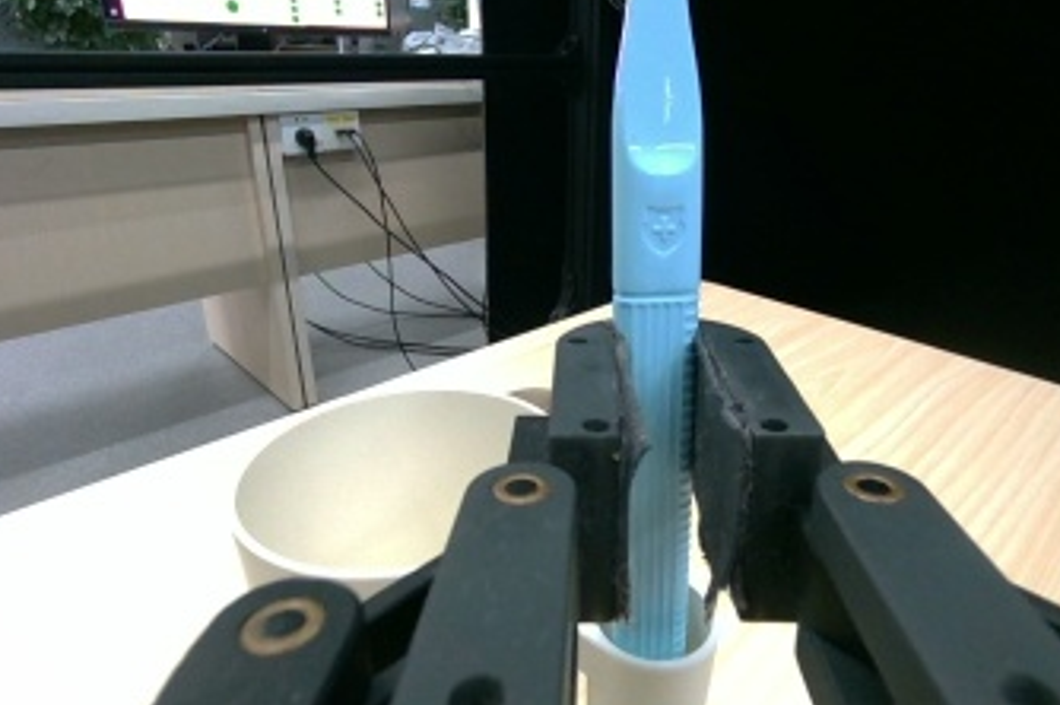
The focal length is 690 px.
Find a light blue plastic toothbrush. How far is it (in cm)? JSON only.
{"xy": [658, 100], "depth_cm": 9.3}
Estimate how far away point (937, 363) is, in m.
0.444
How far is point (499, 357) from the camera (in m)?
0.443
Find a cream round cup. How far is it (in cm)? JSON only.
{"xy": [350, 490], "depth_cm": 18.8}
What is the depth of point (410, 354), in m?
1.899
